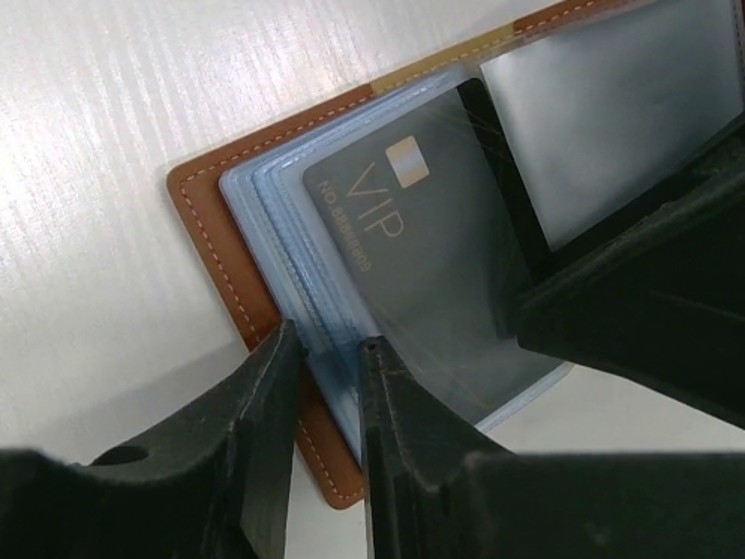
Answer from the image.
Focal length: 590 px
Q: Which one is the hand closer to, the wallet at pixel (586,171) or the silvery credit card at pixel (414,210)? Reply in plain English.
A: the silvery credit card
Q: What is the current distance between the fingertips and the card holder at pixel (330,463) in inches? Reply in plain English.
A: My estimate: 1.3 inches.
